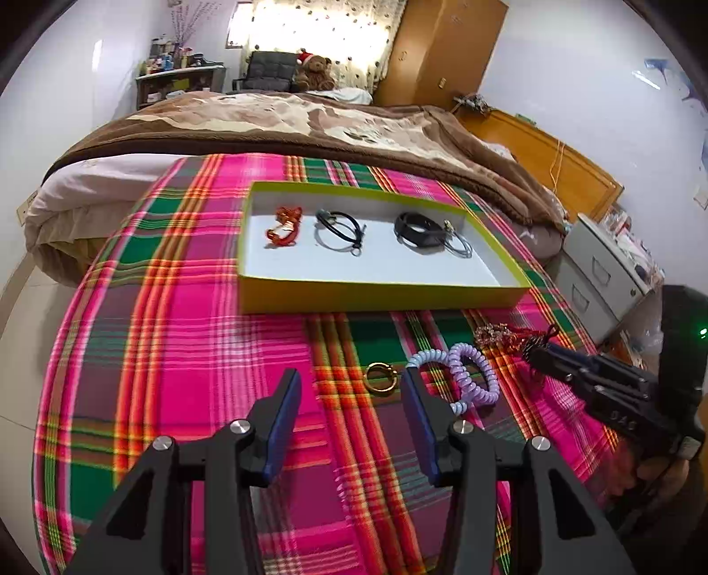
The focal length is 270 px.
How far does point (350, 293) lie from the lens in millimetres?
184

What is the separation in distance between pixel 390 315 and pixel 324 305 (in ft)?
0.18

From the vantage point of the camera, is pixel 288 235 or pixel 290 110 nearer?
pixel 288 235

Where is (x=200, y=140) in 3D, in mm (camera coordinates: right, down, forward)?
(-311, -341, 429)

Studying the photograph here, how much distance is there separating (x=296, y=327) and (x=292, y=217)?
129 millimetres

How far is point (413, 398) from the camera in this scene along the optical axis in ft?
0.31

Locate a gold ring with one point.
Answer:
[379, 377]

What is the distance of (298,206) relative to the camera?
0.27 metres

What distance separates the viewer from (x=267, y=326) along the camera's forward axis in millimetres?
175

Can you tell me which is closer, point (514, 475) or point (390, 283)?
point (514, 475)

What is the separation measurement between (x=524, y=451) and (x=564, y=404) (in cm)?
20.4

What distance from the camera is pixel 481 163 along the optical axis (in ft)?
3.41

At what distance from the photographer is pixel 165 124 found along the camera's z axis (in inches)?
19.54

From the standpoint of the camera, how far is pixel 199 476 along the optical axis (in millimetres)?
62

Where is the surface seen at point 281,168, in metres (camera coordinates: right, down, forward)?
(-0.099, -0.198, 0.352)

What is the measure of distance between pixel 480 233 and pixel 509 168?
875 mm

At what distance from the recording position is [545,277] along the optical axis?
345 mm

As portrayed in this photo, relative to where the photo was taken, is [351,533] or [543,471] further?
[351,533]
